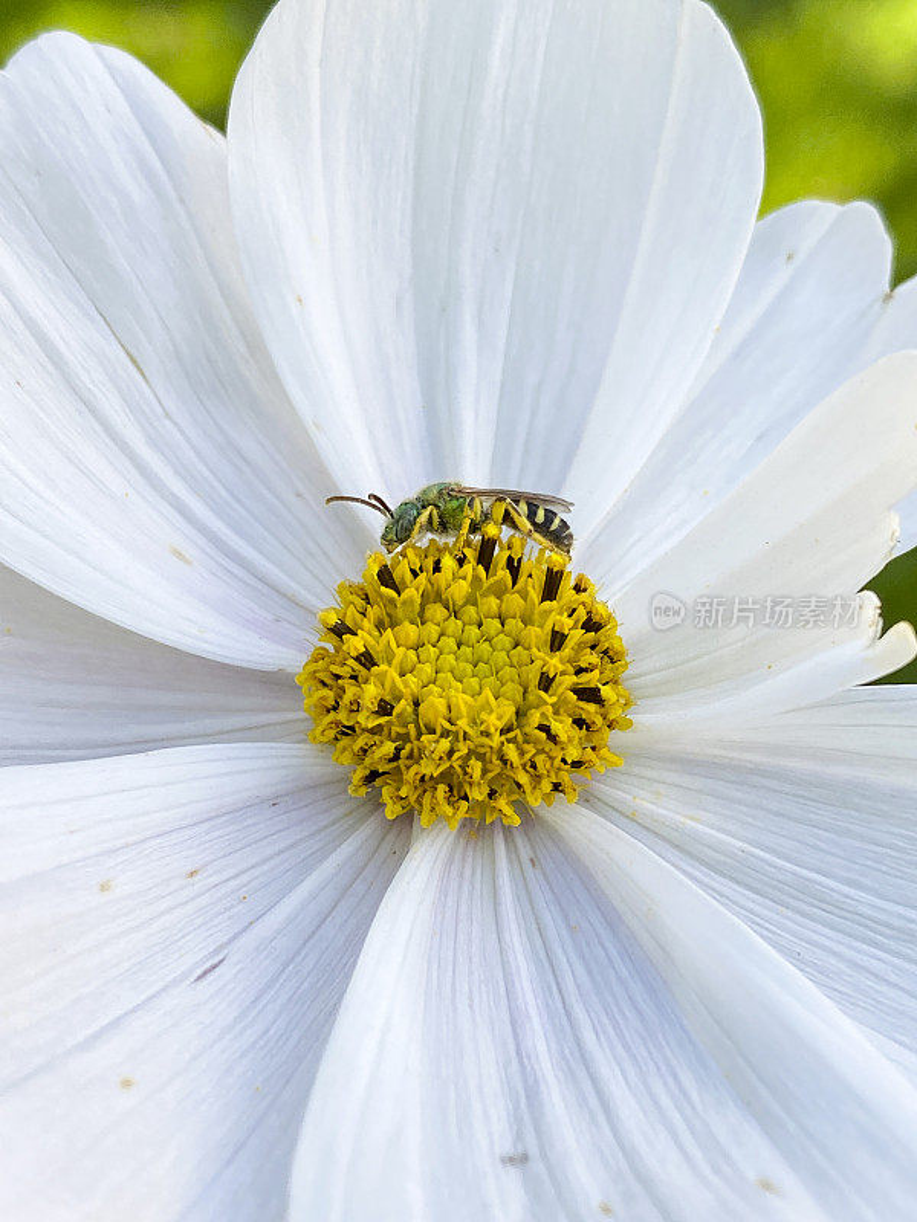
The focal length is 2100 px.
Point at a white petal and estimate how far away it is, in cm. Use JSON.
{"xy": [760, 371], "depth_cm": 9.6}
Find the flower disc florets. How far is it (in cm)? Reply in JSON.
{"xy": [468, 678], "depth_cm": 8.3}
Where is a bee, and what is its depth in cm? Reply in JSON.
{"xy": [469, 515], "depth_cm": 8.8}
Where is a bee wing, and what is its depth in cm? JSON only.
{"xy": [512, 495], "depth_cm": 8.9}
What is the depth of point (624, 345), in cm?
9.3
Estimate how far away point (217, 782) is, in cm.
8.1
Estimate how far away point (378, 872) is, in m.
0.081
